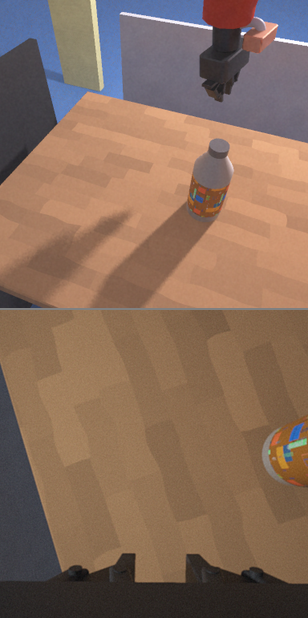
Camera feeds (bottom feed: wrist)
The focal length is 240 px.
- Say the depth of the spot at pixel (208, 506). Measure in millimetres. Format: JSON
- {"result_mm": 248}
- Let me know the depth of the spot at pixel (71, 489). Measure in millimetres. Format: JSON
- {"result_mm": 253}
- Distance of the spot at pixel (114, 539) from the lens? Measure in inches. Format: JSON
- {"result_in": 9.7}
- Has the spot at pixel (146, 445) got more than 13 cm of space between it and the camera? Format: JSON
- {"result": true}
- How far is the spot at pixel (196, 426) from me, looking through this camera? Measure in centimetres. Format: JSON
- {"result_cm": 25.5}
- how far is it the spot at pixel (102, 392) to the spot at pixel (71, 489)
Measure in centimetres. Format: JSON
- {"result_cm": 11.0}
